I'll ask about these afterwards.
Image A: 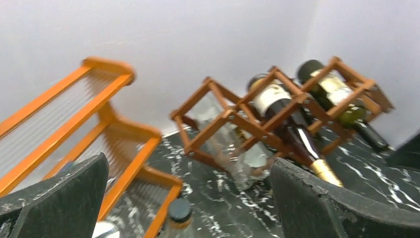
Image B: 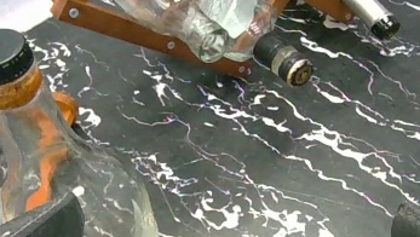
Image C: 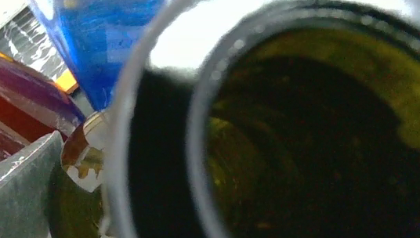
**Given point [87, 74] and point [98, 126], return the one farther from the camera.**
point [87, 74]

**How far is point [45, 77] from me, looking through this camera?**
approximately 20.0 centimeters

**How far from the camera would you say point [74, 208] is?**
approximately 10.2 centimeters

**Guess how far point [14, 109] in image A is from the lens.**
approximately 53.4 centimeters

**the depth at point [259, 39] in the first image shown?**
approximately 82.6 centimeters

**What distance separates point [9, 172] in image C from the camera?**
approximately 9.2 centimeters

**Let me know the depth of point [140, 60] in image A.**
approximately 64.6 centimeters

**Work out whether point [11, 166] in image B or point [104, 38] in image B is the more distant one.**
point [104, 38] in image B

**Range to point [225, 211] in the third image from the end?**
approximately 59.5 centimeters

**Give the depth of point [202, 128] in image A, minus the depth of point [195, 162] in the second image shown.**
9.8 centimeters

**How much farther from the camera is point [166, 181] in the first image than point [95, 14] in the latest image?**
49.1 centimeters

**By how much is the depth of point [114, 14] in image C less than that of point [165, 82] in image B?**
45.3 centimeters

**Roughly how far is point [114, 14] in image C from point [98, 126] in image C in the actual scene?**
approximately 4.9 centimeters

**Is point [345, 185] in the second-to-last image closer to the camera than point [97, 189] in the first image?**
no

